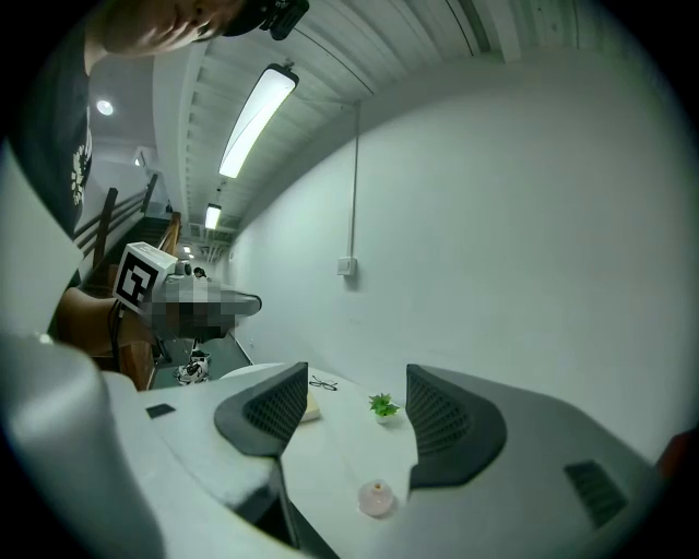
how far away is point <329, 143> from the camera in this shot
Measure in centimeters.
105.3 cm, roughly.
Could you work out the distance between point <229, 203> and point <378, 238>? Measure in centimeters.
The distance is about 318.1 cm.
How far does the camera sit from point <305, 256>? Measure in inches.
Around 44.0 in.
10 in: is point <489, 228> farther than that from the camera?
yes
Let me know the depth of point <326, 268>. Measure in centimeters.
Depth: 95.4 cm.
